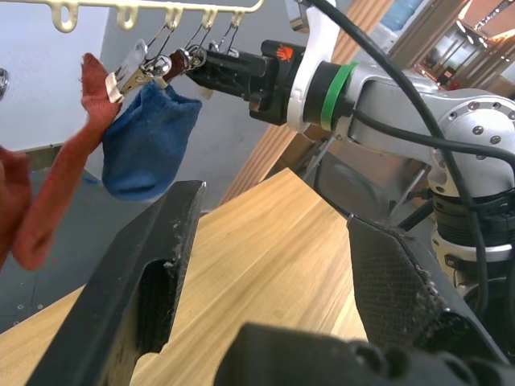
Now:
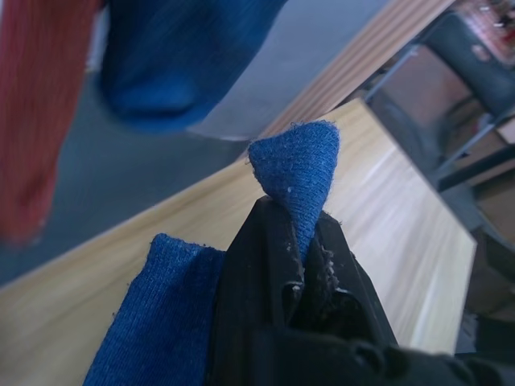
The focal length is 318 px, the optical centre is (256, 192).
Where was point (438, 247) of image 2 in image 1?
hidden
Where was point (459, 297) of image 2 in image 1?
hidden
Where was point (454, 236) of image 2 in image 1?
hidden
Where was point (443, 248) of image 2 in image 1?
hidden
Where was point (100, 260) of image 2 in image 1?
hidden
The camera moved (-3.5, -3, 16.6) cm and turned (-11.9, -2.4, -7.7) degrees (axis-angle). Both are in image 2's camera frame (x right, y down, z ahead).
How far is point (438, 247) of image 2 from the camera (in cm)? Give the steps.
In image 1: hidden, so can't triangulate
Depth ~ 37.0 cm
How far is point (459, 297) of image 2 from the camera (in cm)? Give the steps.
In image 1: hidden, so can't triangulate
Depth ~ 34.2 cm
